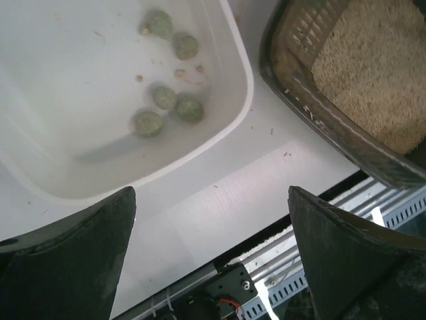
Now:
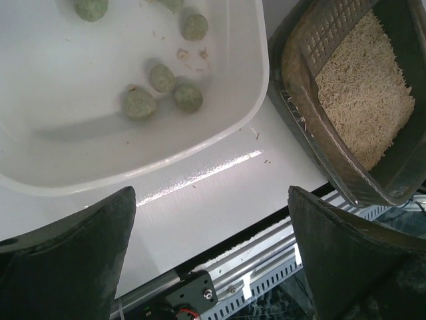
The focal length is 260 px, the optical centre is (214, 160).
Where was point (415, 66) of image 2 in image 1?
out of view
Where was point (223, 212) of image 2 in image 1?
[249, 207]
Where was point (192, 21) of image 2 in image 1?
[184, 43]
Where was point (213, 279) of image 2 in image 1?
[250, 271]
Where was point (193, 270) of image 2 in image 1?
[228, 263]
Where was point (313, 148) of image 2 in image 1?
[325, 134]
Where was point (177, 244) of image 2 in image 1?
[208, 239]
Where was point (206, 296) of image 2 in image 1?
[243, 287]
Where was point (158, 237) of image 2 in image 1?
[189, 234]
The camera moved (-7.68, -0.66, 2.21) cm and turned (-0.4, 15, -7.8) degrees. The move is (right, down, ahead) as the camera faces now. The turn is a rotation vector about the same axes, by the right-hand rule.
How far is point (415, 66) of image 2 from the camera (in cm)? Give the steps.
Same point in image 1: out of view, so can't triangulate
Depth by eye: about 43.7 cm
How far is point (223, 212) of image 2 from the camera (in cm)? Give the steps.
Same point in image 1: (249, 207)
Lens distortion: small
Without the rotation = (249, 207) rotated by (0.4, -15, 7.8) degrees = (174, 205)
Shift in x = 174 - 223 = -49 px
Pixels from centre = 174 - 214 = -40 px
Depth = (focal length * move right - pixels from centre * move ahead) / shift = (260 * (-7.68) - (-40) * 2.21) / (-49) = (-1996.8 - (-88.4)) / (-49) = -1908.4 / (-49) = 38.9 cm
